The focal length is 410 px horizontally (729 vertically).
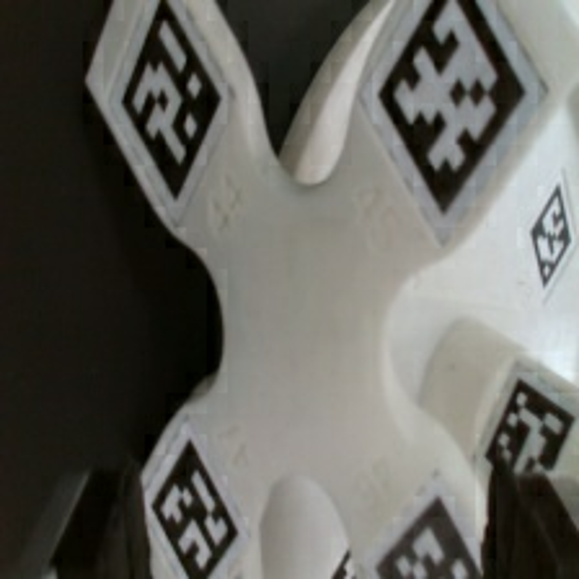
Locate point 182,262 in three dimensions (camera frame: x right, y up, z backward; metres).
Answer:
(-0.035, 0.004, -0.129)

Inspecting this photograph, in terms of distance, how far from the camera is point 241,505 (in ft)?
0.361

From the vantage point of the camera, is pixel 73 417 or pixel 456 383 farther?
pixel 456 383

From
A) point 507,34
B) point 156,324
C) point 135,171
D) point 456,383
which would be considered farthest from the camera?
point 456,383

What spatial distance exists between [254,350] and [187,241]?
0.023 metres

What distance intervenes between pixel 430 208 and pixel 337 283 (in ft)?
0.073

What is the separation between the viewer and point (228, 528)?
113mm

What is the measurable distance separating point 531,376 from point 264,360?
0.314 feet

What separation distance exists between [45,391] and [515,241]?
0.181 meters

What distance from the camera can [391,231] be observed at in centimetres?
8.9

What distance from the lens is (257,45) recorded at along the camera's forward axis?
12.9 cm

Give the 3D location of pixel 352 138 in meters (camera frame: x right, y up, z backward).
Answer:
(0.013, 0.018, -0.088)

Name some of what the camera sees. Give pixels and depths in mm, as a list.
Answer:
- leg [492, 389]: 145 mm

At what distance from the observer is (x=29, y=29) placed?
0.107m

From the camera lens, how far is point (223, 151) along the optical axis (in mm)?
98

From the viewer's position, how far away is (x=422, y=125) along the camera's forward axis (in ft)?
0.275

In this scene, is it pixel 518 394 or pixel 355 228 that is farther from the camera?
pixel 518 394

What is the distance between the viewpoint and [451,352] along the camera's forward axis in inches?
6.37
